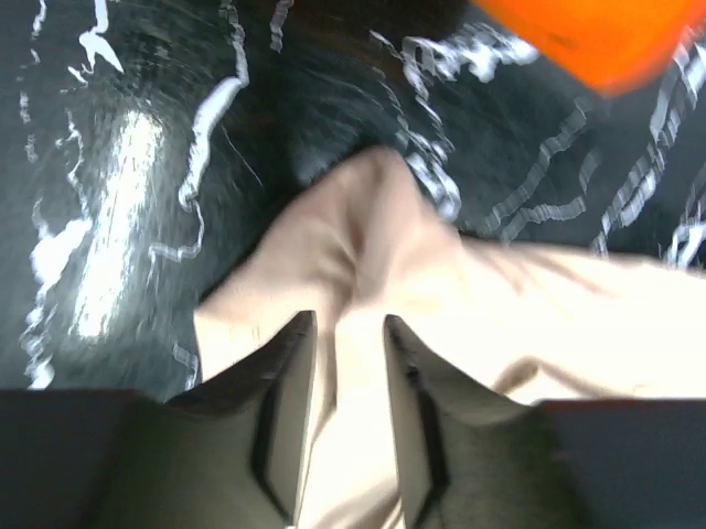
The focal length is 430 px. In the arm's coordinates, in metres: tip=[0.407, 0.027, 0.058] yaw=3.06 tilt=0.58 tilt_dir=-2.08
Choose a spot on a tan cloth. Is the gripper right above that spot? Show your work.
Tan cloth: at (359, 252)
Spot straight below the gripper: (329, 289)
Gap right in the image ≈ 0.012 m
Gap up in the image ≈ 0.015 m
Image right, in the arm's axes = (cos(yaw), sin(yaw)) = (cos(3.06), sin(3.06)) = (-0.997, 0.082)
Image up, in the arm's axes = (-sin(yaw), cos(yaw)) = (-0.082, -0.997)
Move = gap right × image right + gap up × image up = 0.012 × (-0.997, 0.082) + 0.015 × (-0.082, -0.997) = (-0.013, -0.014) m
Goal = tip + move = (0.407, 0.027) + (-0.013, -0.014) = (0.394, 0.013) m
Length of the move = √((-0.013)² + (-0.014)²) = 0.019 m
Lined up (within 0.02 m)? 0.019 < 0.02, so yes
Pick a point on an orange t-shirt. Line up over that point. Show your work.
Orange t-shirt: at (616, 44)
Spot straight below the gripper: (329, 289)
Gap right in the image ≈ 0.050 m
Gap up in the image ≈ 0.084 m
Image right, in the arm's axes = (cos(yaw), sin(yaw)) = (cos(3.06), sin(3.06)) = (-0.997, 0.082)
Image up, in the arm's axes = (-sin(yaw), cos(yaw)) = (-0.082, -0.997)
Move = gap right × image right + gap up × image up = 0.050 × (-0.997, 0.082) + 0.084 × (-0.082, -0.997) = (-0.057, -0.080) m
Goal = tip + move = (0.407, 0.027) + (-0.057, -0.080) = (0.350, -0.053) m
Length of the move = √((-0.057)² + (-0.080)²) = 0.098 m
Lined up already (within 0.02 m)? 0.098 ≥ 0.02, so no
